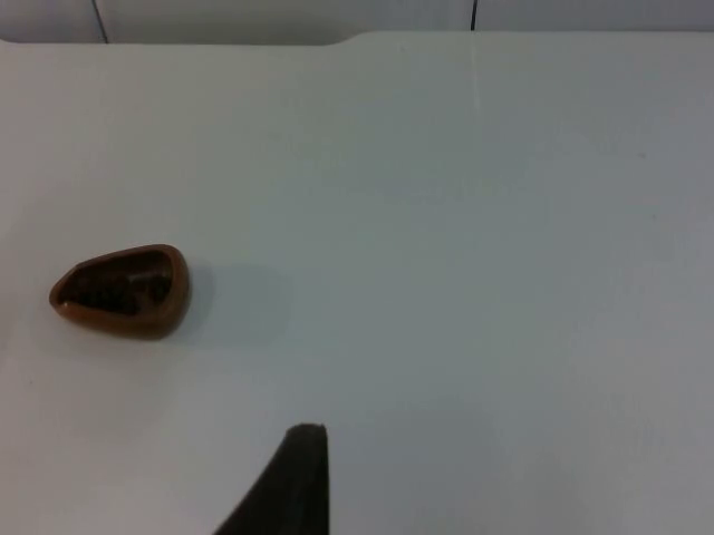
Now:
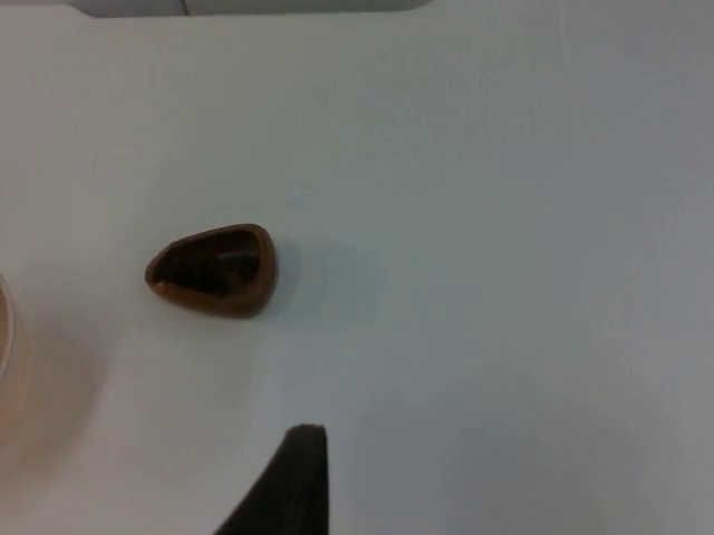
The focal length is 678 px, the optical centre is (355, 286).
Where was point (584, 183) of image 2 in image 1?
[489, 208]
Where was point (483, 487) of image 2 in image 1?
[396, 499]
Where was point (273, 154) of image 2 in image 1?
[188, 178]
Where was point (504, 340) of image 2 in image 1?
[416, 356]
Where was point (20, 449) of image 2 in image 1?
out of view
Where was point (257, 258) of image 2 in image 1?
[169, 278]
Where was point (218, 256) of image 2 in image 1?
[128, 277]
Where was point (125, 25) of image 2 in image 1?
[36, 51]
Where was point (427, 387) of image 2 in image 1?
[341, 403]
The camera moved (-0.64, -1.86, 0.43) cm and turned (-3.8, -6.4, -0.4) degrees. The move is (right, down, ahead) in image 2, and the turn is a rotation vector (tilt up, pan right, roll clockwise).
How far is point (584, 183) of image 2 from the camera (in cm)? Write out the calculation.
In image 1: (489, 208)
Lens distortion: small
Corrected for the turn = (489, 208) rotated by (3.8, 6.4, 0.4) degrees = (572, 160)
Parallax in y = 160 - 183 = -23 px
Pixels from centre = 160 - 286 = -126 px
Depth = (focal length * move down - pixels from centre * move ahead) / parallax = (678 * (-1.86) - (-126) * 0.43) / (-23) = (-1261.08 - (-54.18)) / (-23) = -1206.9 / (-23) = 52.5 cm
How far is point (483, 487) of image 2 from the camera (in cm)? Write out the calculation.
In image 1: (396, 499)
Lens distortion: small
Corrected for the turn = (396, 499) rotated by (3.8, 6.4, 0.4) degrees = (470, 453)
Parallax in y = 453 - 487 = -34 px
Pixels from centre = 453 - 286 = 167 px
Depth = (focal length * move down - pixels from centre * move ahead) / parallax = (678 * (-1.86) - 167 * 0.43) / (-34) = (-1261.08 - 71.81) / (-34) = -1332.89 / (-34) = 39.2 cm
